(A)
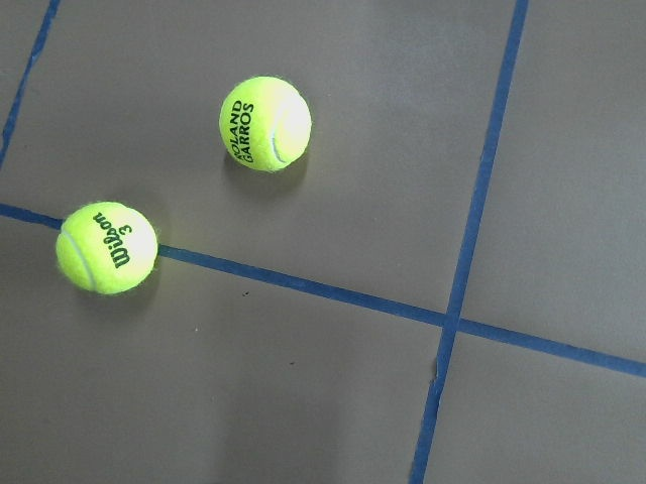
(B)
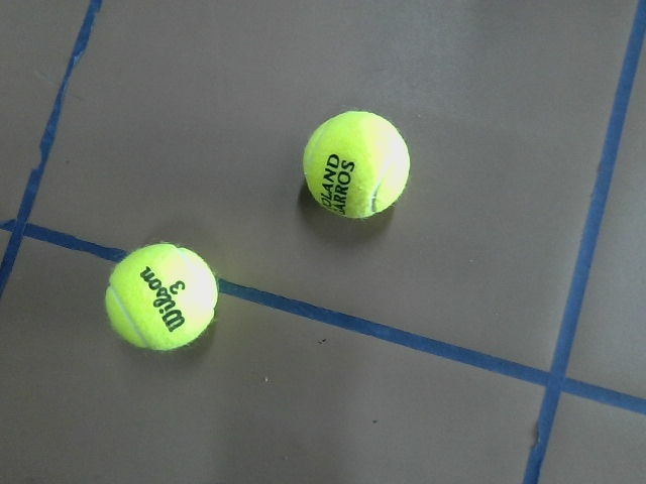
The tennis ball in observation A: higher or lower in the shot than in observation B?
higher

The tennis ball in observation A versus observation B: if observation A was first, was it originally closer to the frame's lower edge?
no

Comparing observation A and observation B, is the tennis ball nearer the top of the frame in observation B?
no

